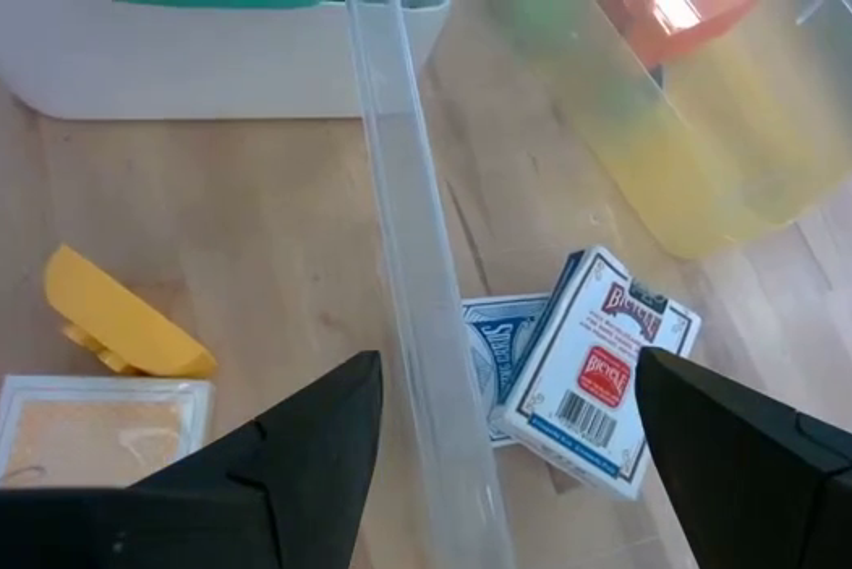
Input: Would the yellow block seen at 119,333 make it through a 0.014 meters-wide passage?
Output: Nope.
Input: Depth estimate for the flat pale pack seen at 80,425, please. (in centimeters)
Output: Its depth is about 18.3 centimeters.
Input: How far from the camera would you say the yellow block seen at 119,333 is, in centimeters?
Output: About 18.6 centimeters from the camera.
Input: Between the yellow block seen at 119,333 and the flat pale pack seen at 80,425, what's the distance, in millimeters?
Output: About 34 millimeters apart.
